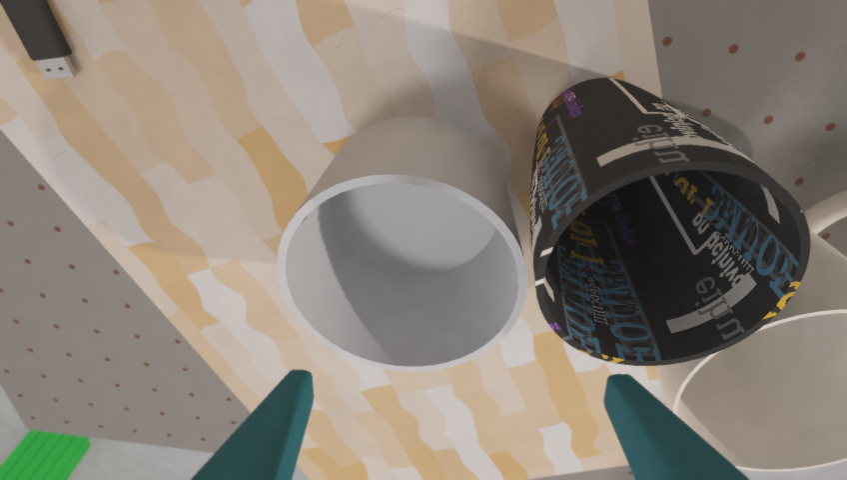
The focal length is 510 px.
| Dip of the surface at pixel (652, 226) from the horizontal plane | 83 deg |
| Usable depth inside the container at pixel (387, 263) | 6.3 cm |
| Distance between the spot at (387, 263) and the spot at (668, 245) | 14.1 cm |
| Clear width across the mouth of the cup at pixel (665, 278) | 6.9 cm |
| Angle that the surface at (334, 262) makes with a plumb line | 4 deg |
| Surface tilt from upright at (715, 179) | 6 deg |
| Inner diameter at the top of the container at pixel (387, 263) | 9.4 cm |
